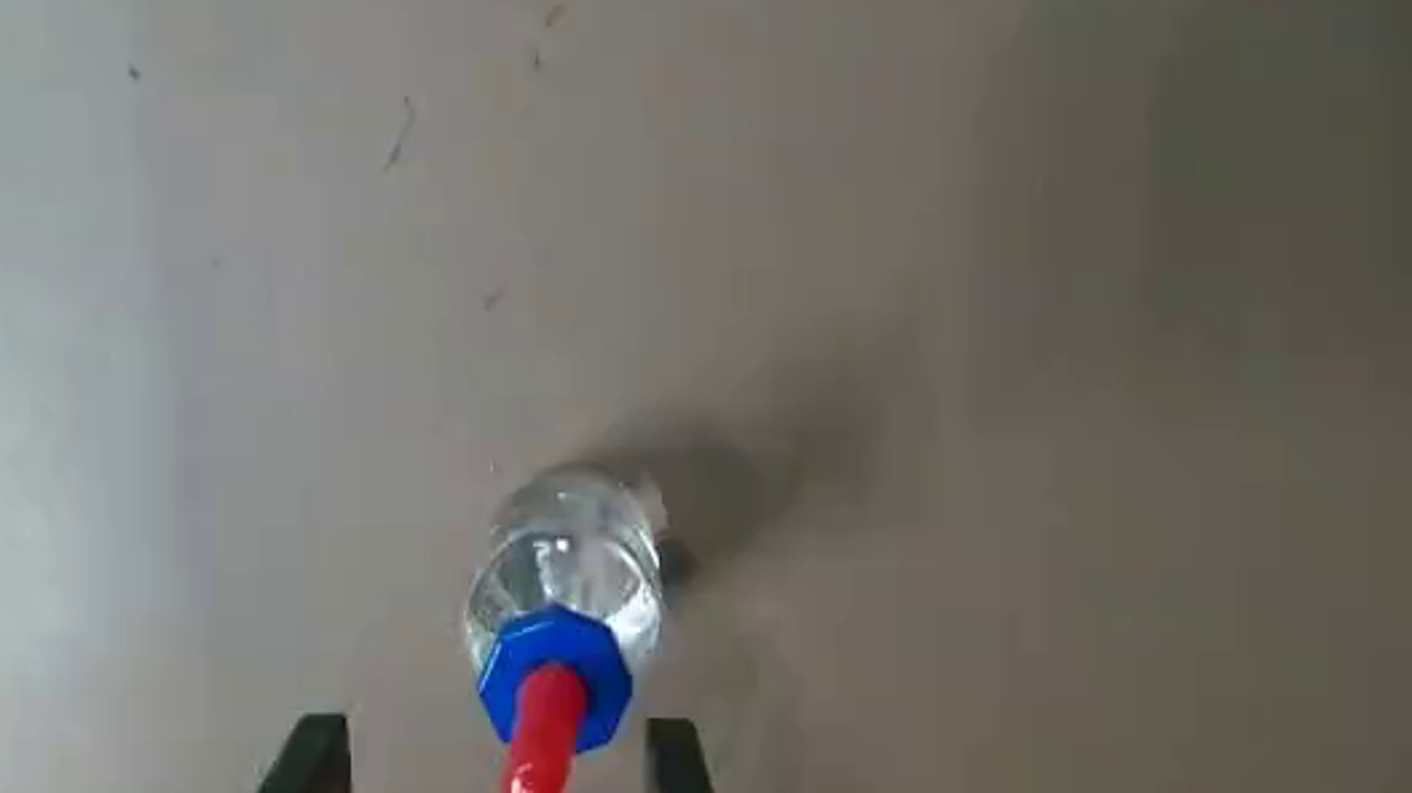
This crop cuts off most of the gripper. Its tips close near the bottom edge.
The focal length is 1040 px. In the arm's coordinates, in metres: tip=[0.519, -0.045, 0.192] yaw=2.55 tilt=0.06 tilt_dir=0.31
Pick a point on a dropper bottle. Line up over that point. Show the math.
Dropper bottle: at (561, 612)
Spot straight below the gripper: (555, 478)
Error right in the image ≈ 0.006 m
Error up in the image ≈ -0.011 m
Image right, in the arm's axes = (cos(yaw), sin(yaw)) = (cos(2.55), sin(2.55)) = (-0.830, 0.558)
Image up, in the arm's axes = (-sin(yaw), cos(yaw)) = (-0.558, -0.830)
Move = error right × image right + error up × image up = 0.006 × (-0.830, 0.558) + (-0.011) × (-0.558, -0.830) = (0.001, 0.012) m
Goal = tip + move = (0.519, -0.045) + (0.001, 0.012) = (0.520, -0.033) m
Distance to move = √(0.001² + 0.012²) = 0.012 m
Lined up before the move (within 0.02 m)? 0.012 < 0.02, so yes
